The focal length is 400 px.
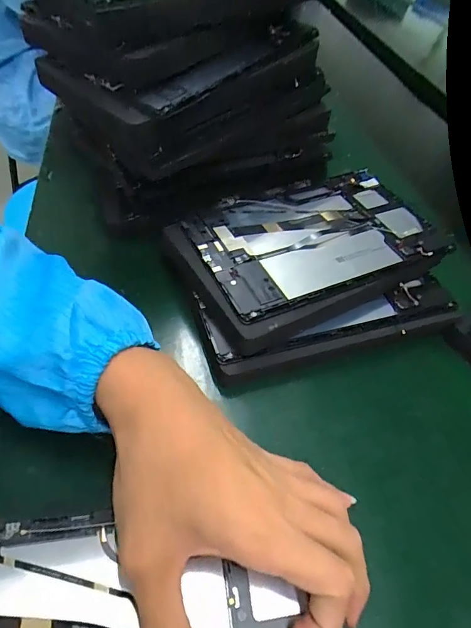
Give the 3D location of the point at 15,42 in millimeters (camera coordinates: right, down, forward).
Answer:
(-548, -677, 994)

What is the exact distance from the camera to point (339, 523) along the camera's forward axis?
8.99 inches

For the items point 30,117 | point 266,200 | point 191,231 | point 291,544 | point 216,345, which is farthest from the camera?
point 30,117

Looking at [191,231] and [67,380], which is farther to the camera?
[191,231]

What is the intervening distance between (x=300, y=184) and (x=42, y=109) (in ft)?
2.94

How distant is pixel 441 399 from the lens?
1.109ft

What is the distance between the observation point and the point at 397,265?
370 mm

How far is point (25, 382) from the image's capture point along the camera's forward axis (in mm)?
215

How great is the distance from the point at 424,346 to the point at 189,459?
251mm

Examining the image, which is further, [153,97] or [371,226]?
[371,226]

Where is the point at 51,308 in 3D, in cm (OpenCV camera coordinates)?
(-10.2, -0.3, 22.2)

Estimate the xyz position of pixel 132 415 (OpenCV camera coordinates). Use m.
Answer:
(-0.053, 0.052, 0.205)

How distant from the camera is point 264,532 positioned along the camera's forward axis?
0.645 feet

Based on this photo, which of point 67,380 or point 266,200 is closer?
point 67,380

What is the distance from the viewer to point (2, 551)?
223 millimetres

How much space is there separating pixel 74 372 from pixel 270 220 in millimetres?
255

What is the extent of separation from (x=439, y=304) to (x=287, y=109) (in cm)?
26.1

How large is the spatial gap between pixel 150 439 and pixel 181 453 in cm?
1.8

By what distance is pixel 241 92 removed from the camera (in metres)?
0.39

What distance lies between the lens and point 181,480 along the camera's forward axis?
7.81 inches

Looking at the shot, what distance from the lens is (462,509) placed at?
299 mm

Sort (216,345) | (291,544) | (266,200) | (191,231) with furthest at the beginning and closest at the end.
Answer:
(266,200)
(191,231)
(216,345)
(291,544)

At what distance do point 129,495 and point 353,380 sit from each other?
20.9 centimetres
